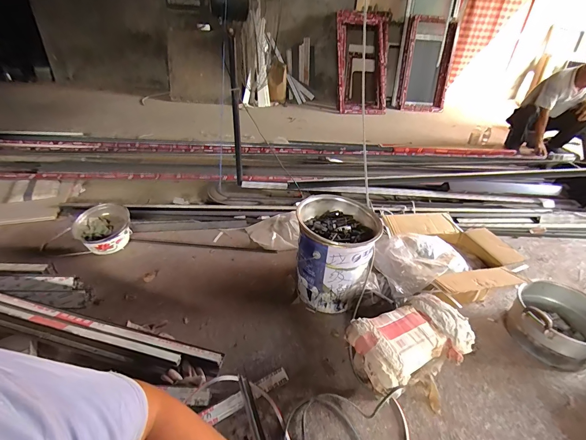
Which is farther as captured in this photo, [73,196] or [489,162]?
[489,162]

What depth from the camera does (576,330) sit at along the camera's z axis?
113.0cm

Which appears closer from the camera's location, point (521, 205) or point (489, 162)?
point (521, 205)

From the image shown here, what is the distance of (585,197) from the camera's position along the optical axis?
198.7cm

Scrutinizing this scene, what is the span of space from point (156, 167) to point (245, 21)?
1.162 metres

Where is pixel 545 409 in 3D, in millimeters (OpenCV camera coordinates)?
(767, 577, 901)

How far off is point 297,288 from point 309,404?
43.2cm

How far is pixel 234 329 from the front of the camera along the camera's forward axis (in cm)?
108.6

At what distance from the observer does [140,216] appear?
1.673 metres

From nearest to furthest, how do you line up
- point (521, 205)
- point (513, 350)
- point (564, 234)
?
point (513, 350), point (564, 234), point (521, 205)

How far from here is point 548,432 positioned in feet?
2.773

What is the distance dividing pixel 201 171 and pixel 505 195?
6.753 feet

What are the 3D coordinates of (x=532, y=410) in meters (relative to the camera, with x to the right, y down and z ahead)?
(0.726, 0.575, 0.897)

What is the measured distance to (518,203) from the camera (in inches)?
76.28

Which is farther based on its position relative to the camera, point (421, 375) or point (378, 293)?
point (378, 293)

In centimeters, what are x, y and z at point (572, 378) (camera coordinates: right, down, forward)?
(92.9, 52.8, 98.6)

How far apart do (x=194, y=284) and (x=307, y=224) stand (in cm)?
64.7

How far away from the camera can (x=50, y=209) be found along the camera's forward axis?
1764 millimetres

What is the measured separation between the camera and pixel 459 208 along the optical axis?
1.914 metres

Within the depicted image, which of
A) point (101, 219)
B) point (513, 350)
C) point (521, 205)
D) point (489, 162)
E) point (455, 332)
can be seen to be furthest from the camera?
point (489, 162)

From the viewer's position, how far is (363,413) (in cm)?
86.4

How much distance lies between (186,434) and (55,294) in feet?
3.580

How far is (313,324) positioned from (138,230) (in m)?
1.072
